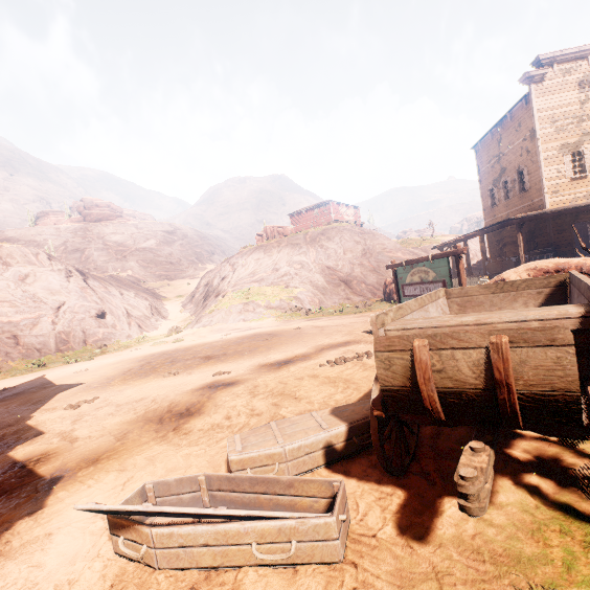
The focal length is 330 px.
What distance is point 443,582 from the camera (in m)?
2.01

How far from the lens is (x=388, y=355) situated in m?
2.30

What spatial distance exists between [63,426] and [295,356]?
5.70 meters

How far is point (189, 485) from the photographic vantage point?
3270mm

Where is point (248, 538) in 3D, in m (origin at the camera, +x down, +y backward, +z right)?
(1.79, -2.42, -0.34)

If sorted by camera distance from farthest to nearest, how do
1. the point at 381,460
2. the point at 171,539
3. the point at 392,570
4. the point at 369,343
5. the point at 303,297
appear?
the point at 303,297 → the point at 369,343 → the point at 381,460 → the point at 171,539 → the point at 392,570

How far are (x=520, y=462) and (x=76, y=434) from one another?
712cm

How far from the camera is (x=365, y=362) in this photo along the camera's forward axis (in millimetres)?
7599

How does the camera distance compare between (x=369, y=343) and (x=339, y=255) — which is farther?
(x=339, y=255)

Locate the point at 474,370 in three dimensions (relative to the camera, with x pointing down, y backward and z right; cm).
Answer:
(47, -198, 110)

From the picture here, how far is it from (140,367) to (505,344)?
14.0 metres

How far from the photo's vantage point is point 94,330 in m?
26.4

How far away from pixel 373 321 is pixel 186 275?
58900mm

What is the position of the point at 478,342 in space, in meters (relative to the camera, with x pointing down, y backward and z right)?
(0.29, -1.96, 1.11)

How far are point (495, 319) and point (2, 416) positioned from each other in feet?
38.3

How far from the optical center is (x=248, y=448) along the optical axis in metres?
3.56

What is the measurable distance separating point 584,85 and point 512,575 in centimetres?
2675

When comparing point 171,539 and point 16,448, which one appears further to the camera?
point 16,448

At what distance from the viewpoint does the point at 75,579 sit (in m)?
2.69

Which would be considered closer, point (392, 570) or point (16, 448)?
point (392, 570)

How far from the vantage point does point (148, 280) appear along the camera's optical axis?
5470cm

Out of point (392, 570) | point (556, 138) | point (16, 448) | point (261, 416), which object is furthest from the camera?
point (556, 138)

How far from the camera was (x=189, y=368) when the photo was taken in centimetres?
1126
